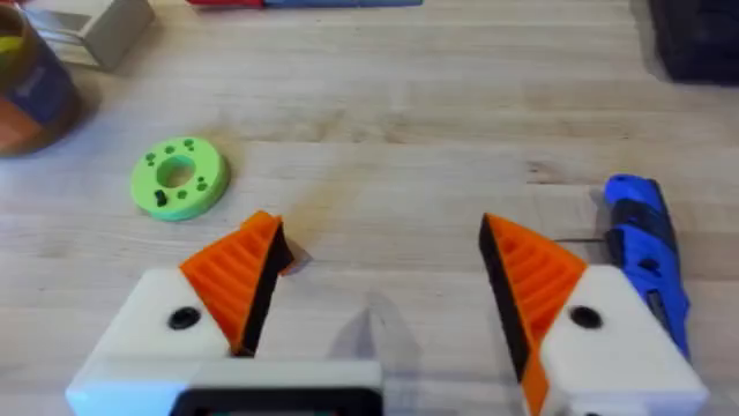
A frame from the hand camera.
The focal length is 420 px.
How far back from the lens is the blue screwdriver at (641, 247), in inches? 13.2 inches
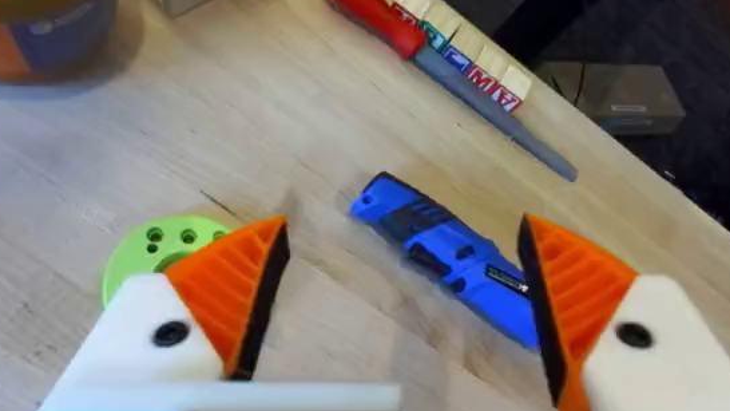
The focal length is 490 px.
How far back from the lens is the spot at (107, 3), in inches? 12.1 inches
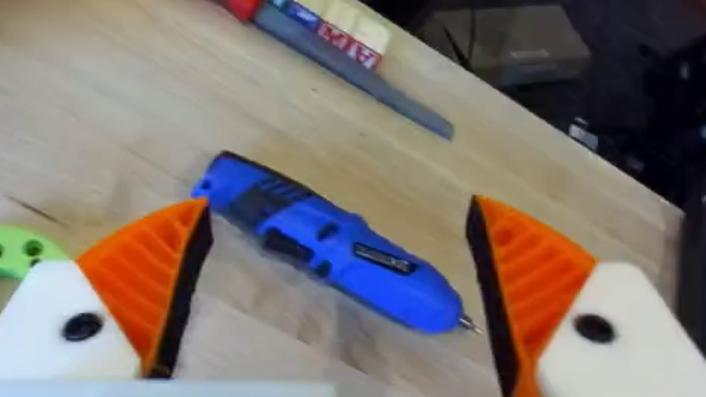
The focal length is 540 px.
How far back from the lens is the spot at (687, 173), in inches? 81.2 inches
